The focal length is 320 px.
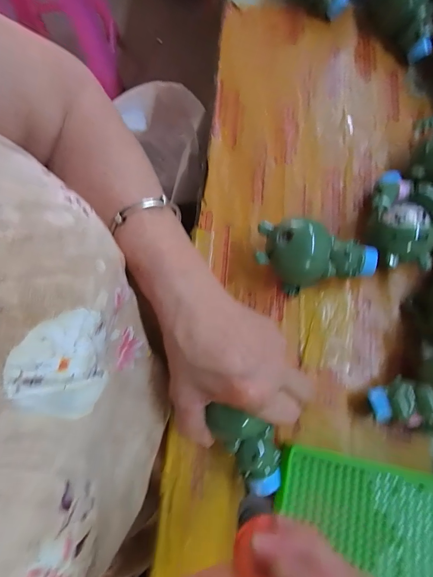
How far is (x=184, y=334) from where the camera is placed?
0.219 meters

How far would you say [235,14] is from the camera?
41.9 cm

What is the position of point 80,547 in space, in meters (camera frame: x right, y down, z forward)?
(-0.068, 0.130, 0.161)

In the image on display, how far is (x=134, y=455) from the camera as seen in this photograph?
0.238 meters

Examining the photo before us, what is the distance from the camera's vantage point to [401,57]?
0.386 meters

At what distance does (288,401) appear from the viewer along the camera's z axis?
0.229m

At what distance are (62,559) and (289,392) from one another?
156mm

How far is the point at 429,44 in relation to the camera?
14.54 inches

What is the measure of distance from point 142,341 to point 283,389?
0.109m

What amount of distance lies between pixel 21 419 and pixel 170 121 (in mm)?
611

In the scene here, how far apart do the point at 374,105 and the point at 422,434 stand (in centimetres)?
35.7

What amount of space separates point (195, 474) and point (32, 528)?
0.159 metres

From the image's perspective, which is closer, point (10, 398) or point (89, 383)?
point (10, 398)

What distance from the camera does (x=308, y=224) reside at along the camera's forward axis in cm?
27.9

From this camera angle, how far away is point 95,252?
0.184 meters

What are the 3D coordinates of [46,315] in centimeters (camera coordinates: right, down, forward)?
(-8.1, 1.3, 15.3)

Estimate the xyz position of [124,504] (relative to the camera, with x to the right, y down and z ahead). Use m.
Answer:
(-0.064, 0.150, 0.224)

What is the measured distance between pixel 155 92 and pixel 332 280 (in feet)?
1.610

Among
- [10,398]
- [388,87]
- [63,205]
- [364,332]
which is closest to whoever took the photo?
[10,398]

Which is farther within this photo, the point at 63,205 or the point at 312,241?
the point at 312,241

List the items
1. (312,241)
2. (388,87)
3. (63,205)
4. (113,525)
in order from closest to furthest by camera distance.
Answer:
(63,205) → (113,525) → (312,241) → (388,87)

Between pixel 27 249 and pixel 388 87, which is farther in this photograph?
pixel 388 87

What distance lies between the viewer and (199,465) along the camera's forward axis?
278 millimetres
